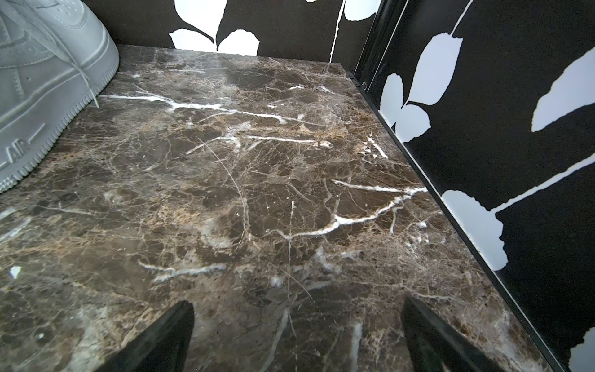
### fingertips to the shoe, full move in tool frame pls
left by 21.8 cm; up by 10.9 cm; forward by 15.9 cm

